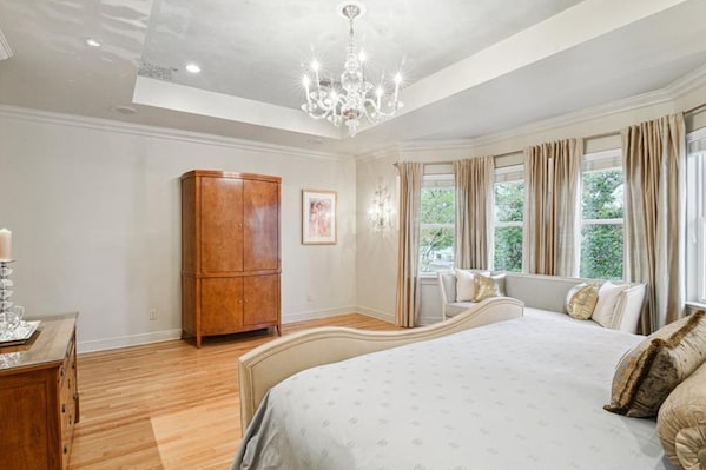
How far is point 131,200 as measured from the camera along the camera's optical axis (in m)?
4.32

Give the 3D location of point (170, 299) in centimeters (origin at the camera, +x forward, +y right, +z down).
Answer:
(455, -226, 80)

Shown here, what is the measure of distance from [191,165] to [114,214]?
1.05 meters

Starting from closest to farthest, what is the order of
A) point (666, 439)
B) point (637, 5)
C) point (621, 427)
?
point (666, 439) → point (621, 427) → point (637, 5)

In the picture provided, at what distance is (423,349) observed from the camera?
188cm

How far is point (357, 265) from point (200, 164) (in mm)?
2862

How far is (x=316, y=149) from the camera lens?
557 centimetres

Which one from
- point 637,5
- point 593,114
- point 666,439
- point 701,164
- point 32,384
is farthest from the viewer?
point 593,114

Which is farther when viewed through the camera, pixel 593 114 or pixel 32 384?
pixel 593 114

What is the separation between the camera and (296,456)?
1211 mm

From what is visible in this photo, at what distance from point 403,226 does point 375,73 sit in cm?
231

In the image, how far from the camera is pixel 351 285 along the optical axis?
20.3 feet

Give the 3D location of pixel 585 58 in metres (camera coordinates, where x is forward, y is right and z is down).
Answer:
(2.70, 1.67, -1.27)

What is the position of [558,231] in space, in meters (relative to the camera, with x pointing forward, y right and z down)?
(4.24, 2.32, -0.04)

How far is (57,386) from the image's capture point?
5.38 feet

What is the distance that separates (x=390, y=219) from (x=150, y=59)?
356 cm

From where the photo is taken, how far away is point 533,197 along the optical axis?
451 cm

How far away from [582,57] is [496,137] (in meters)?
2.30

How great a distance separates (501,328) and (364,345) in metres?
0.97

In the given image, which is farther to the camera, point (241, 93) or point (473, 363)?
point (241, 93)

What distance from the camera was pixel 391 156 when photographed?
18.2 feet

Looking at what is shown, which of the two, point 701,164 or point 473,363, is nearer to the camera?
point 473,363

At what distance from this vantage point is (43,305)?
3.87 meters
